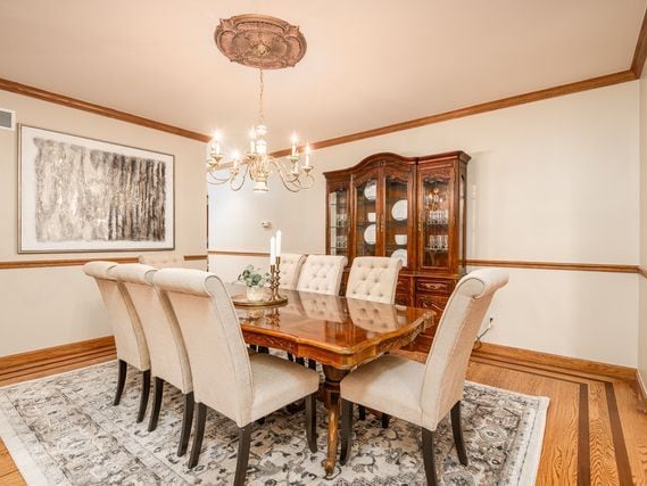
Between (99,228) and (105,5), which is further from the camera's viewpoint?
(99,228)

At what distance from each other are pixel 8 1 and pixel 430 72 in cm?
281

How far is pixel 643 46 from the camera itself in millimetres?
2394

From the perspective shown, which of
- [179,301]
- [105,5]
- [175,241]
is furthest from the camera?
[175,241]

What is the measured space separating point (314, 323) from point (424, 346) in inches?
83.5

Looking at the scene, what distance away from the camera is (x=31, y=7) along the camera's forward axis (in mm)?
2124

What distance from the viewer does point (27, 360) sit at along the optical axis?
3287 mm

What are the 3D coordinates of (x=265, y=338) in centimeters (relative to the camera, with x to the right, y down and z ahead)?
(-29, 48, 180)

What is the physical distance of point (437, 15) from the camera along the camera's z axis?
7.02 feet

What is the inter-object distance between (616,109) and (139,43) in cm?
375

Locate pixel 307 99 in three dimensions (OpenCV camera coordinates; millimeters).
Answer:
(-152, -1392, 3428)

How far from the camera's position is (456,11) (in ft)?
6.91

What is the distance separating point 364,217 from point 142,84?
2554mm

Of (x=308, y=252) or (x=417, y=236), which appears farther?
(x=308, y=252)

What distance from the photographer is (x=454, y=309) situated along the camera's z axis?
1.42 meters

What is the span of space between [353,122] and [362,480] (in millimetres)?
3511

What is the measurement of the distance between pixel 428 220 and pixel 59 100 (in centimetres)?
382

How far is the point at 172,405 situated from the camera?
244 centimetres

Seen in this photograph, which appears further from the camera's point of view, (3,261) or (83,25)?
(3,261)

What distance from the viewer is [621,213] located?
2.89 metres

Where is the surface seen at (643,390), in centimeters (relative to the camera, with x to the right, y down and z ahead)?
(226, 104, 248)

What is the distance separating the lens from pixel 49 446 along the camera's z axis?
196cm

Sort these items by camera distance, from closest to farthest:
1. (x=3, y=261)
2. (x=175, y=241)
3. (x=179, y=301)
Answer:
(x=179, y=301) → (x=3, y=261) → (x=175, y=241)
